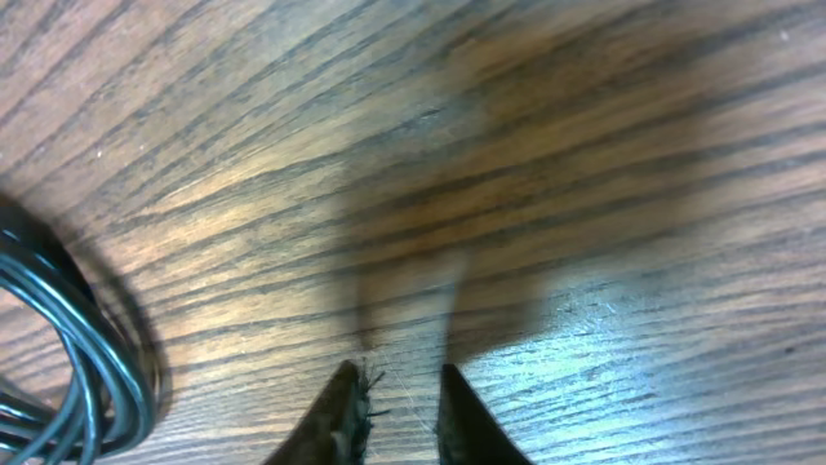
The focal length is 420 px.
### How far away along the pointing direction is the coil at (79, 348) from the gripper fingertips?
0.021 meters

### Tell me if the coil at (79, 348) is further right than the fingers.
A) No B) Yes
A

